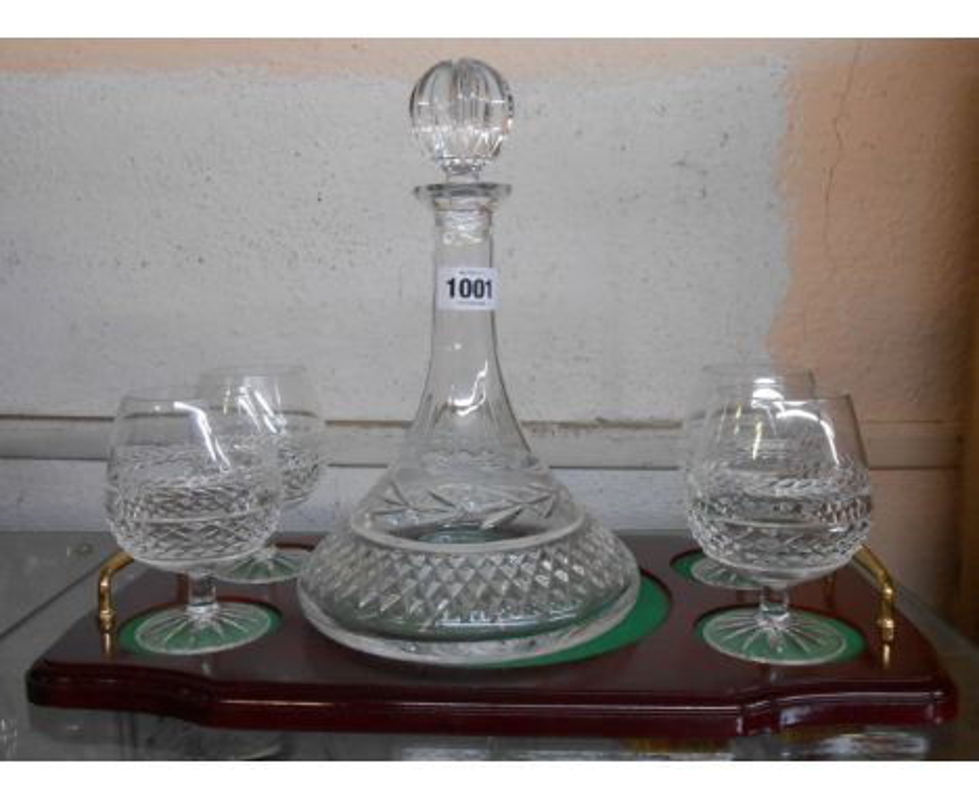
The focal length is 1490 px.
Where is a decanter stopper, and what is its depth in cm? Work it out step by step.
Location: (461, 116)
Edges: (461, 59), (461, 180)
Size in pixels = 180 - 59 = 121 px
Actual size ≈ 5.7 cm
Depth = focal length * actual size / size in pixels = 1490 * 5.7 / 121 = 70.2 cm
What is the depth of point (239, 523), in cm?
68.2
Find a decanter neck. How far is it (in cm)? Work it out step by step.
Location: (465, 318)
Edges: (463, 185), (469, 442)
Size in pixels = sqrt((469 - 463)^2 + (442 - 185)^2) = 257 px
Actual size ≈ 12.5 cm
Depth = focal length * actual size / size in pixels = 1490 * 12.5 / 257 = 72.5 cm
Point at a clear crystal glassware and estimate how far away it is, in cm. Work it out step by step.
Location: (467, 461)
Edges: (463, 63), (467, 661)
Size in pixels = sqrt((467 - 463)^2 + (661 - 63)^2) = 598 px
Actual size ≈ 28.0 cm
Depth = focal length * actual size / size in pixels = 1490 * 28.0 / 598 = 69.8 cm
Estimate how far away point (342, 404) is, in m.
0.936
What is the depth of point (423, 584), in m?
0.663
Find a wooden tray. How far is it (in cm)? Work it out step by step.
Location: (524, 693)
Edges: (28, 674), (944, 674)
Size in pixels = 944 - 28 = 916 px
Actual size ≈ 39.4 cm
Depth = focal length * actual size / size in pixels = 1490 * 39.4 / 916 = 64.1 cm
